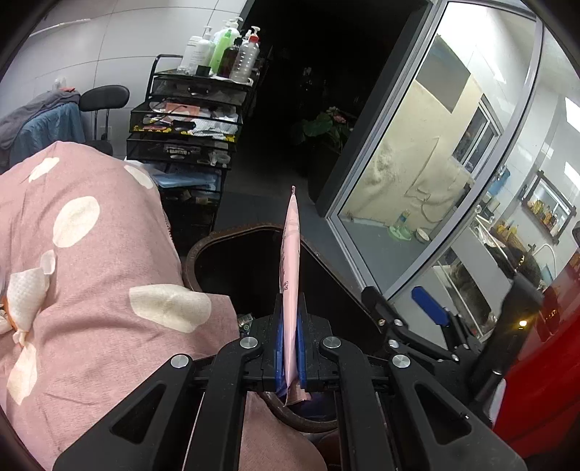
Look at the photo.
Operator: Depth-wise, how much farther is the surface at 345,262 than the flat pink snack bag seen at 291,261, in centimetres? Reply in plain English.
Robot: How much farther the surface at 345,262 is than the flat pink snack bag seen at 291,261 from the camera: 134.2 cm.
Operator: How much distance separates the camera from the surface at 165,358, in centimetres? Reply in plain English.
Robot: The range from the camera to the surface at 165,358 is 12.1 cm.
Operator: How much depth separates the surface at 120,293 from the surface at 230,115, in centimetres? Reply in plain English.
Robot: The range offset of the surface at 230,115 beyond the surface at 120,293 is 48.6 cm.
